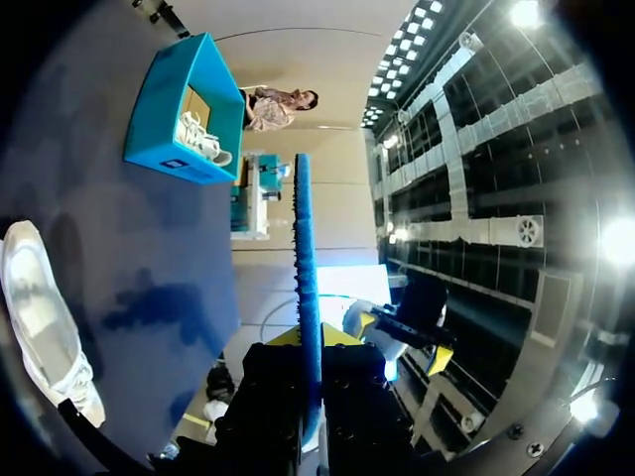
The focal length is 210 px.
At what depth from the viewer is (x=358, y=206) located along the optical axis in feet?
7.827

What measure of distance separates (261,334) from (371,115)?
7104 mm

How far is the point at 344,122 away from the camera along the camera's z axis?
2.515 m

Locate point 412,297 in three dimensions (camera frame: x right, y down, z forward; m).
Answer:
(0.145, 0.081, 0.284)

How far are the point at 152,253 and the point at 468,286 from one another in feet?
17.273

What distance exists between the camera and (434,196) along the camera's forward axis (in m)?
4.838

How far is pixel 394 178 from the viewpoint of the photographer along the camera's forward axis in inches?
254.89

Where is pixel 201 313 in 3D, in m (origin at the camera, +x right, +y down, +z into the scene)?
(-0.381, 0.238, 0.605)

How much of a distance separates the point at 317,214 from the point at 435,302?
2119 mm

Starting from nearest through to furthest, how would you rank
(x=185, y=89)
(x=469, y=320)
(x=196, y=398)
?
(x=185, y=89) < (x=196, y=398) < (x=469, y=320)

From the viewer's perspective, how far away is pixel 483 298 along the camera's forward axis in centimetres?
332.5

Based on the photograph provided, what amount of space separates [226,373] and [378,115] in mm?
7793

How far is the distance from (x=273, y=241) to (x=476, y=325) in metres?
4.656

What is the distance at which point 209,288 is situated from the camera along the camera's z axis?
26.98 inches

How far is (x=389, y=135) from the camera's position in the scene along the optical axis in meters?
6.261

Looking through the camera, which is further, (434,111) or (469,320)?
(434,111)

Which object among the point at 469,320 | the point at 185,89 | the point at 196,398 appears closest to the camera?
the point at 185,89

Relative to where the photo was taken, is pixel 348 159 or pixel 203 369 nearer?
pixel 203 369

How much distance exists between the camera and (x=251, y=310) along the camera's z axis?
2.099m

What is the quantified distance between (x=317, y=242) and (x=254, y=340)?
1.299 metres

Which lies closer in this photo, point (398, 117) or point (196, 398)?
point (196, 398)

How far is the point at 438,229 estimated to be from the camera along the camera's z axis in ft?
15.784

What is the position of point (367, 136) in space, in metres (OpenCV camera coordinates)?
(1.923, -3.913, 6.821)
